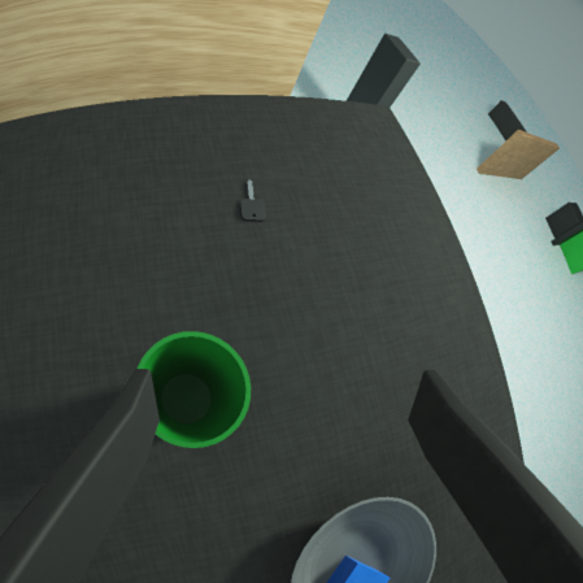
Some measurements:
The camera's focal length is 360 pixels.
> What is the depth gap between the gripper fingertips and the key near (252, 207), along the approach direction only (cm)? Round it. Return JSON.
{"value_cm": 30}
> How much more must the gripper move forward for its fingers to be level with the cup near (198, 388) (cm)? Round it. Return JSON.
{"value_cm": 16}
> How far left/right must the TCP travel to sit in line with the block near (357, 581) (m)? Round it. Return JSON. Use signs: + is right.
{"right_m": 0.08}
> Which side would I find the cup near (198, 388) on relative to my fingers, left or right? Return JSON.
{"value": "left"}
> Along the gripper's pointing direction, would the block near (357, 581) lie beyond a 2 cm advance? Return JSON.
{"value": true}
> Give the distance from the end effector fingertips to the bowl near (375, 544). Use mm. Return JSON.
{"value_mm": 296}
